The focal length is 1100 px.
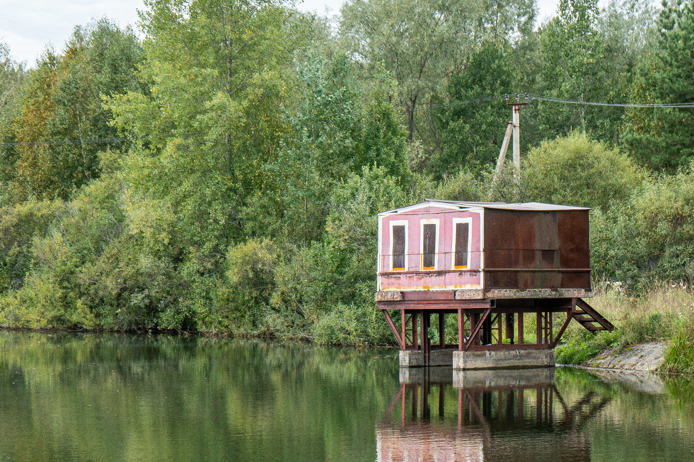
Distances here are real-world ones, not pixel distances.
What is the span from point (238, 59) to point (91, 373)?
25820 mm

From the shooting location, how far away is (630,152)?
5934 cm

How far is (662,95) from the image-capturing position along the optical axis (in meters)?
55.6

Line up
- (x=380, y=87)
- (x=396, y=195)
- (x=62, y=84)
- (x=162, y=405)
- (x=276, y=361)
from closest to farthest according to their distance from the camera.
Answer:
1. (x=162, y=405)
2. (x=276, y=361)
3. (x=396, y=195)
4. (x=380, y=87)
5. (x=62, y=84)

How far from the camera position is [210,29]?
55.8m

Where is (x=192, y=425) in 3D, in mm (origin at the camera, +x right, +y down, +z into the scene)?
(-3156, 3983, 22433)

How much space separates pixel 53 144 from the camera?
72152 millimetres

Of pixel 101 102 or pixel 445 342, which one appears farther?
pixel 101 102

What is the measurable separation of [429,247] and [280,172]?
21.3 m

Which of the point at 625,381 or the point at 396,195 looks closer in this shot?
the point at 625,381

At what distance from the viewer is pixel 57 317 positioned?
200 ft

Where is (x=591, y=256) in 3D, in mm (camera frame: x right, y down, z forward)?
(9398, 982, 42047)

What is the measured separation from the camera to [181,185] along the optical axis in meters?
55.9

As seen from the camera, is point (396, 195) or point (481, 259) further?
point (396, 195)

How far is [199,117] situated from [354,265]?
12190 millimetres

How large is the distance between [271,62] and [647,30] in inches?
1284

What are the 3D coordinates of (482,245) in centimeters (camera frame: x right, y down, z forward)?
(404, 43, 3267)

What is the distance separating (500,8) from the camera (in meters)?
75.3

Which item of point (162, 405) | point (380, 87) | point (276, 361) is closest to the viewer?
point (162, 405)

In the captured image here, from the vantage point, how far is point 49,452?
63.1 feet

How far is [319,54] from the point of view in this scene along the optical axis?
56.1 meters

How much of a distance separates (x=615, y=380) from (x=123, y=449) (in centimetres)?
1634

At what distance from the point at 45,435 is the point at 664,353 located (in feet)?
61.7
